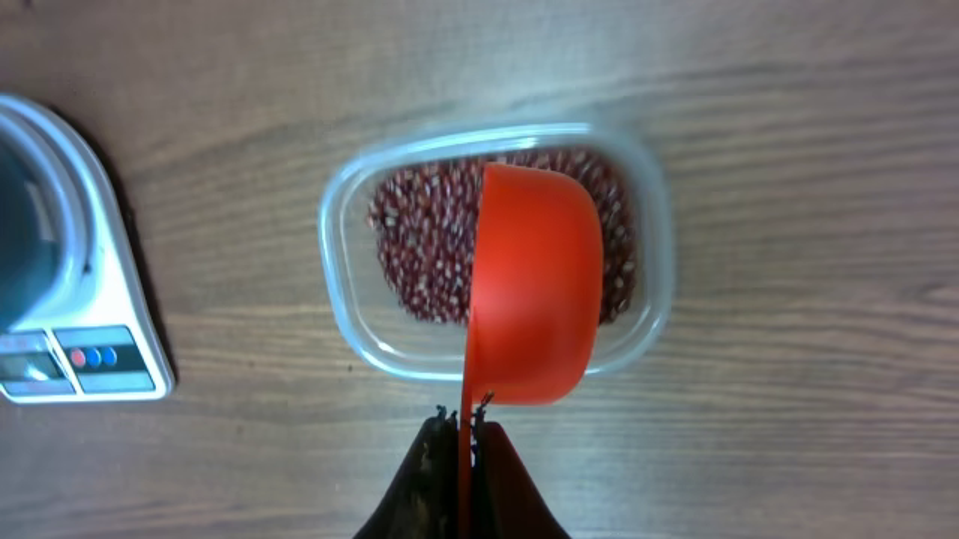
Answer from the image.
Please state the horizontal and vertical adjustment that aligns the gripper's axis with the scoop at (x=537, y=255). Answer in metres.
Right 0.013 metres and up 0.031 metres.
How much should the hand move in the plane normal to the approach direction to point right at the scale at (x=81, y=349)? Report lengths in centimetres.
Left 28.7 centimetres and down 12.8 centimetres.
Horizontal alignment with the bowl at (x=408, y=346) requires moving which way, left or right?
Left.
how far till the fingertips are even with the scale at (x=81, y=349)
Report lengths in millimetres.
218 millimetres.
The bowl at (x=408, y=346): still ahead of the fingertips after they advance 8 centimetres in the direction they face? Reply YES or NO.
YES.
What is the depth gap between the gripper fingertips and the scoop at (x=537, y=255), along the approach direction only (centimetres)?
2.3 centimetres.
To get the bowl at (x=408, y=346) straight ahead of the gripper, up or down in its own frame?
Down.
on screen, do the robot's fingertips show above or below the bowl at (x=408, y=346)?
Below.
